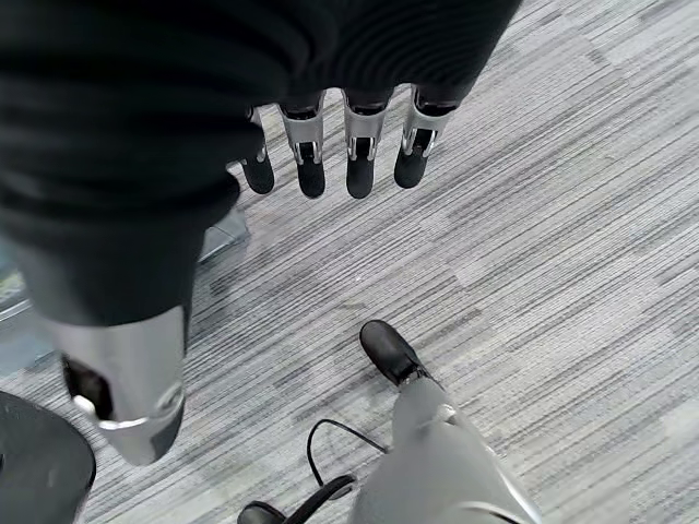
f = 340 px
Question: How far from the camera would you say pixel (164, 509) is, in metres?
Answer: 0.612 metres

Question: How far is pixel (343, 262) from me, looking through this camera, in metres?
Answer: 0.640 metres

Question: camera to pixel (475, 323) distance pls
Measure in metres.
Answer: 0.605 metres

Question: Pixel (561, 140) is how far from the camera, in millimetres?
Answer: 629 millimetres

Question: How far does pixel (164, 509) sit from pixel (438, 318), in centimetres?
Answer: 59.3 centimetres

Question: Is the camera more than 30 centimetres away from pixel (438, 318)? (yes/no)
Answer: yes

